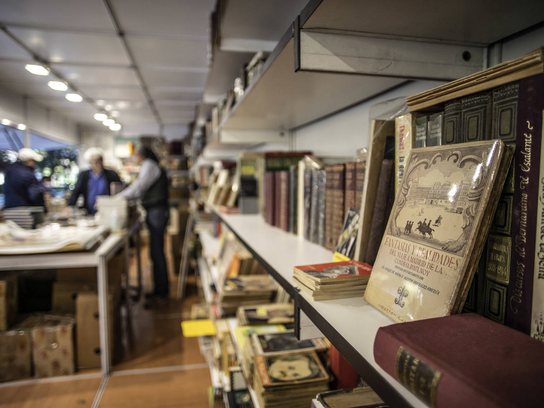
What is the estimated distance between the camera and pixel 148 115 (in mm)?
6649

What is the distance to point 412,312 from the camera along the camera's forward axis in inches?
18.6

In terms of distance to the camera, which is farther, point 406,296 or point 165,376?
point 165,376

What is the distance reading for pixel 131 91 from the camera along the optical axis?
15.5ft

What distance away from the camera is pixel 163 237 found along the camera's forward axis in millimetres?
3660

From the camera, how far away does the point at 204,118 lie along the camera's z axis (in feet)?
13.4

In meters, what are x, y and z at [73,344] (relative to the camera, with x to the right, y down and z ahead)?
(-1.30, 0.92, 2.07)

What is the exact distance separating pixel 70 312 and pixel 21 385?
472mm

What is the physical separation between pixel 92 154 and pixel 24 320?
2296 millimetres

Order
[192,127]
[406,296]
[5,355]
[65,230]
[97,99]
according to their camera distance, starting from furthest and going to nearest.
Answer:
[192,127], [97,99], [65,230], [5,355], [406,296]

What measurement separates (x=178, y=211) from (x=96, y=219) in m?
2.08

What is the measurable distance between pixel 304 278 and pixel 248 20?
42.5 inches

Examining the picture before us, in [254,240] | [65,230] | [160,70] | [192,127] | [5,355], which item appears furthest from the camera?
[192,127]

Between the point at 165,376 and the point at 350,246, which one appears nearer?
the point at 350,246

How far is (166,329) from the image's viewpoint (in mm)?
2837

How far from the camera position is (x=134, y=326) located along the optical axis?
2.87m

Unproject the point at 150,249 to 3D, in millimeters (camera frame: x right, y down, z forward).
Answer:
(-1342, 505, 3543)

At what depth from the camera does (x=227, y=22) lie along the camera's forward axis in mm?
1303

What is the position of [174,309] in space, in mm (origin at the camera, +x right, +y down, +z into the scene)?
(-999, 1081, 3297)

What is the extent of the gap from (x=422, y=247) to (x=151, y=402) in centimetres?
200

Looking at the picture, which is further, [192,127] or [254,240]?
[192,127]

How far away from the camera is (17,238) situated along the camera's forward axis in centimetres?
195

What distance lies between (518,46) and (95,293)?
2354 millimetres
